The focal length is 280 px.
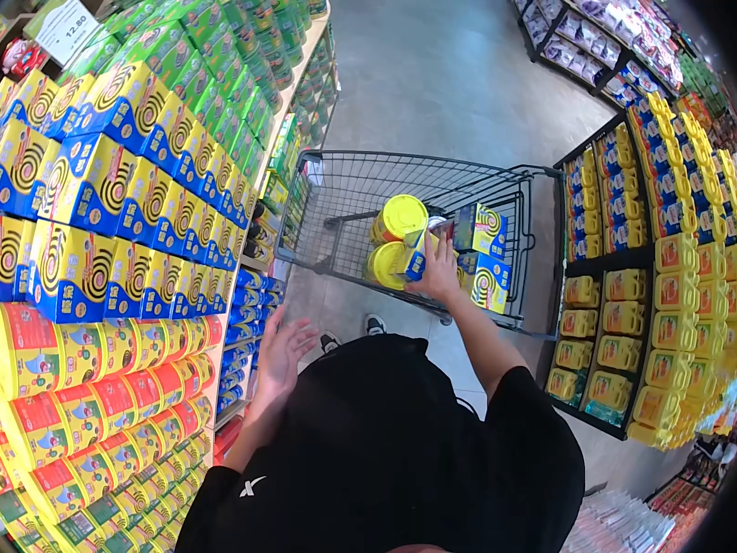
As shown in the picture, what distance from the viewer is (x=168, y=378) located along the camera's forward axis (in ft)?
1.736

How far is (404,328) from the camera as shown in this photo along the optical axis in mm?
1446

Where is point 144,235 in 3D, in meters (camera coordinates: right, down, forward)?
(-0.383, -0.071, 0.370)

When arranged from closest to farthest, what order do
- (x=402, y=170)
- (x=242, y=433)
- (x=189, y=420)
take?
(x=242, y=433)
(x=189, y=420)
(x=402, y=170)

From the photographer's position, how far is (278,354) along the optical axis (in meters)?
0.413

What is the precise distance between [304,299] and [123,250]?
1179 millimetres

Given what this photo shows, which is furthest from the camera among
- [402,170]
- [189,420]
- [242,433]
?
[402,170]

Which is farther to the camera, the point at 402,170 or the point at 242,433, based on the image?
the point at 402,170

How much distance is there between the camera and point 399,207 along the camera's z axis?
0.816 m

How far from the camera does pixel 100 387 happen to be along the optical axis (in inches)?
11.99

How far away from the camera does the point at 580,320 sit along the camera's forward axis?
3.880 ft

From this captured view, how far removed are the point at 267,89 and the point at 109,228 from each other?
2.212 feet

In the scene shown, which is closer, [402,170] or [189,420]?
[189,420]

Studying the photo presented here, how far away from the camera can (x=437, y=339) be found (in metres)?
1.416

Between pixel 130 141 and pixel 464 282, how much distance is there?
2.540ft

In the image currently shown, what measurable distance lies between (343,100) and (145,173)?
61.50 inches

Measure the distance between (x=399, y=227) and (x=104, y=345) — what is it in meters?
0.773

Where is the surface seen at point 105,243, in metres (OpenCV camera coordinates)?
(-0.382, -0.050, 0.276)

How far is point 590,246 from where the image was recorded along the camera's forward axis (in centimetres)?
118.4

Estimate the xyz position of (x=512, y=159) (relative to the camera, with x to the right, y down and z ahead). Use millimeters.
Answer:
(949, -749, 1556)

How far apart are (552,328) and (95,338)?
979mm

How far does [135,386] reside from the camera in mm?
399
